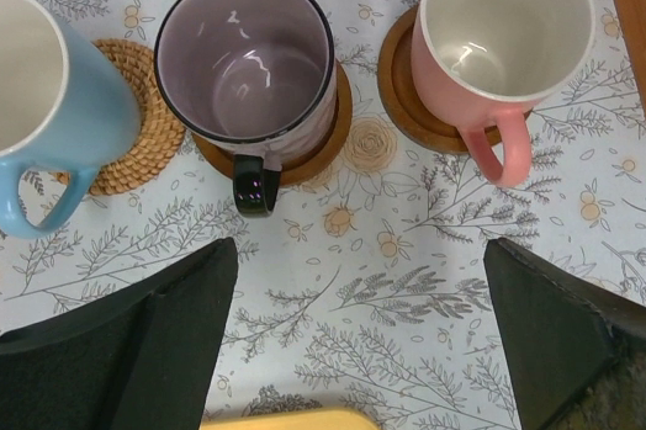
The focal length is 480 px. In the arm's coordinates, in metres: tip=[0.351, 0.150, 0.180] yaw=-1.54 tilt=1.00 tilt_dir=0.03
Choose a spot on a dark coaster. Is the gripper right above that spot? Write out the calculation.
Dark coaster: at (327, 144)
Going straight down, the gripper lands at: (364, 250)
Gap right in the image ≈ -0.024 m
Gap up in the image ≈ 0.069 m
Image right, in the arm's axes = (cos(yaw), sin(yaw)) = (cos(-1.54), sin(-1.54)) = (0.031, -1.000)
Image up, in the arm's axes = (-sin(yaw), cos(yaw)) = (1.000, 0.031)
Move = gap right × image right + gap up × image up = -0.024 × (0.031, -1.000) + 0.069 × (1.000, 0.031) = (0.068, 0.026) m
Target = tip + move = (0.351, 0.150) + (0.068, 0.026) = (0.419, 0.176) m
Length of the move = √(0.068² + 0.026²) = 0.073 m
Lined up (within 0.02 m)? 0.073 ≥ 0.02, so no
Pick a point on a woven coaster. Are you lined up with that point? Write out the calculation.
Woven coaster: at (154, 154)
Going straight down, the gripper lands at: (364, 250)
Gap right in the image ≈ -0.139 m
Gap up in the image ≈ 0.063 m
Image right, in the arm's axes = (cos(yaw), sin(yaw)) = (cos(-1.54), sin(-1.54)) = (0.031, -1.000)
Image up, in the arm's axes = (-sin(yaw), cos(yaw)) = (1.000, 0.031)
Move = gap right × image right + gap up × image up = -0.139 × (0.031, -1.000) + 0.063 × (1.000, 0.031) = (0.059, 0.141) m
Target = tip + move = (0.351, 0.150) + (0.059, 0.141) = (0.410, 0.291) m
Length of the move = √(0.059² + 0.141²) = 0.153 m
Lined up (within 0.02 m)? 0.153 ≥ 0.02, so no
